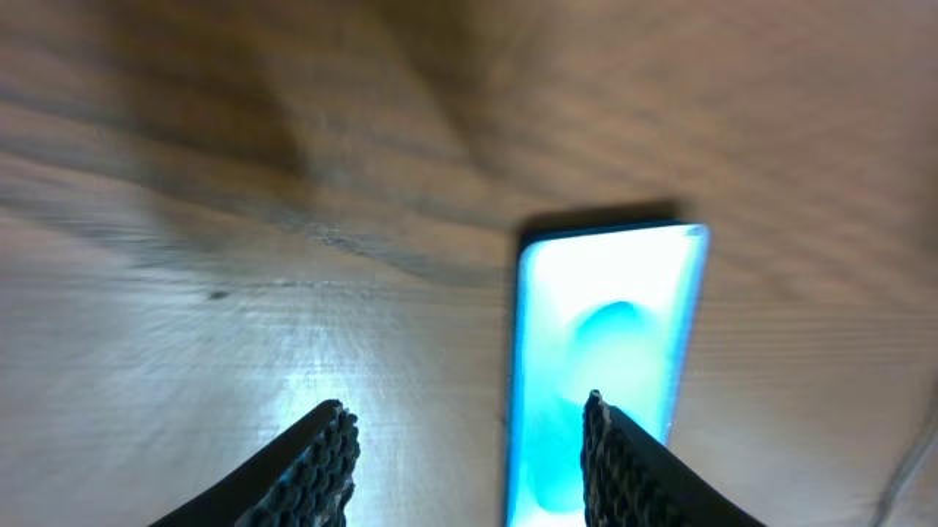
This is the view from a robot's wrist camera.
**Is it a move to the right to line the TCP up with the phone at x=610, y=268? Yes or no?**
yes

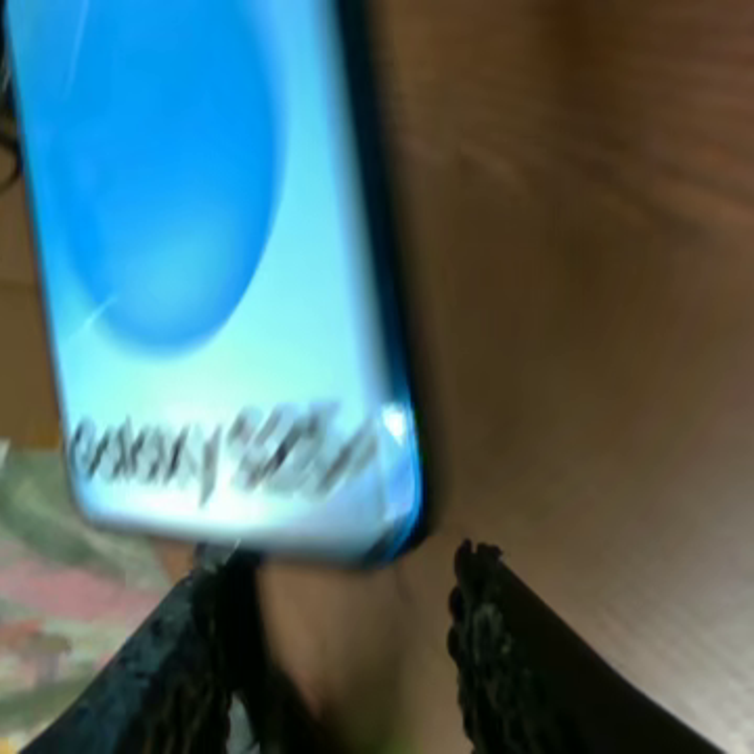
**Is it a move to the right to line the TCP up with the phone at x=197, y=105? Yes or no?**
no

